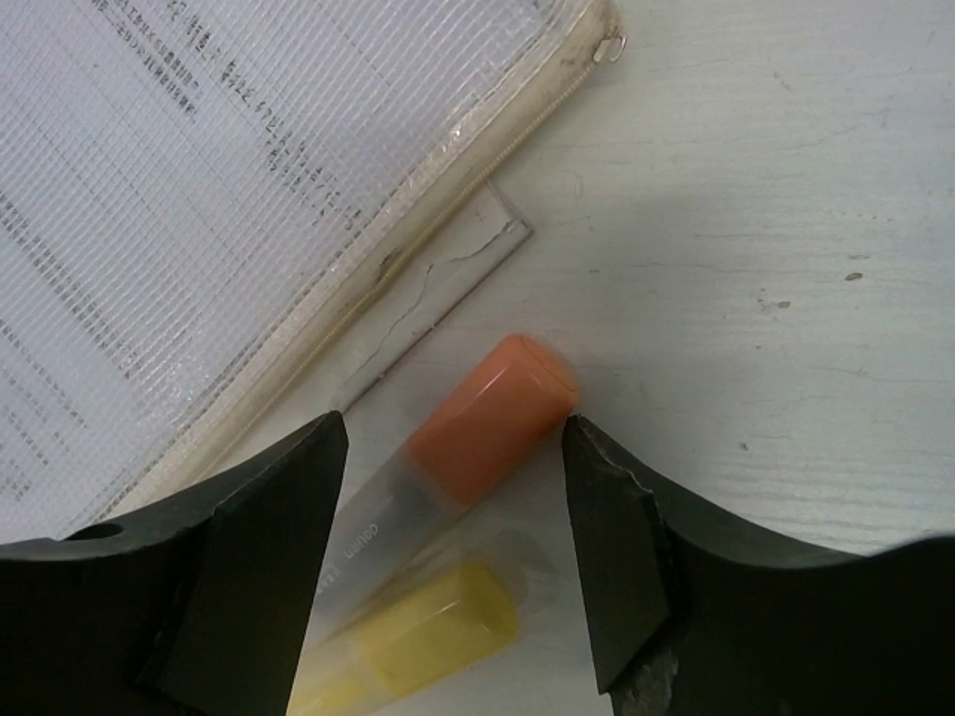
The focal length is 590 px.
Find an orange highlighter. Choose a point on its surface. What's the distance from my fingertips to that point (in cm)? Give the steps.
Where the fingertips would meet: at (452, 431), depth ≈ 14.9 cm
Orange highlighter: at (484, 418), depth ≈ 13.5 cm
Forward = object depth - fingertip depth = 13.5 - 14.9 = -1.4 cm
Right of the fingertips ≈ 0.8 cm
Down from the fingertips ≈ -0.5 cm
Total distance = √(forward² + right² + down²) = √((-1.4)² + 0.8² + (-0.5)²) = 1.7 cm
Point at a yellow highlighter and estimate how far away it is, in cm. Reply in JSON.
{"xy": [418, 633], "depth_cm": 14.7}
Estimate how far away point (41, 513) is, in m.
0.18
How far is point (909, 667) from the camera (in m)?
0.04
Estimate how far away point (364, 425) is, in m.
0.16
